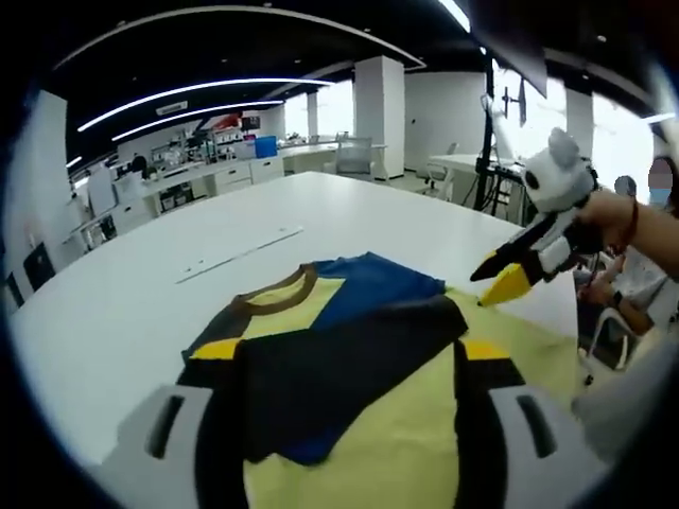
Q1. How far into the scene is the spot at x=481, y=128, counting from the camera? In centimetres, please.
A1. That's 326 centimetres.

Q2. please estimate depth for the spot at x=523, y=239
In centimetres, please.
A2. 19 centimetres from the camera.

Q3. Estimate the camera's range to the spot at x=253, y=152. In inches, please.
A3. That's 93 inches.

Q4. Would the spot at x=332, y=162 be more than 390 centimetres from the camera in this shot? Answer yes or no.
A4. No.

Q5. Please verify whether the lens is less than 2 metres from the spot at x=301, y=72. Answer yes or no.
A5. No.

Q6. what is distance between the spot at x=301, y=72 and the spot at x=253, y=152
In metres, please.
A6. They're about 3.47 metres apart.

